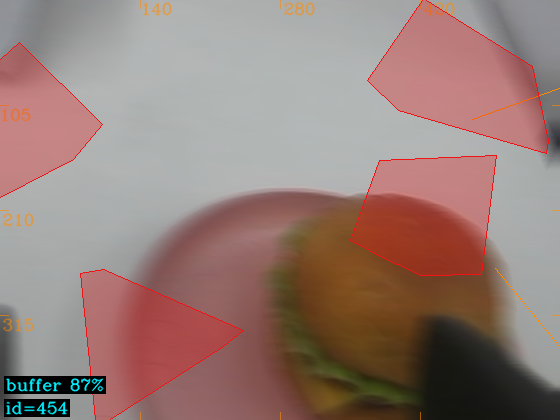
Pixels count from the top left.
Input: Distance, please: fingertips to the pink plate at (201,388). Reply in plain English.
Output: The distance from the fingertips to the pink plate at (201,388) is 247 mm.
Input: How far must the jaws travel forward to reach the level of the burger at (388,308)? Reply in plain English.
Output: To be level with the burger at (388,308), the gripper must still advance 155 mm.
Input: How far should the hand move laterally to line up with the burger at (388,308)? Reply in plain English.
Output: Centering the tool tip on the burger at (388,308) calls for a sideways translation of 65 mm right.
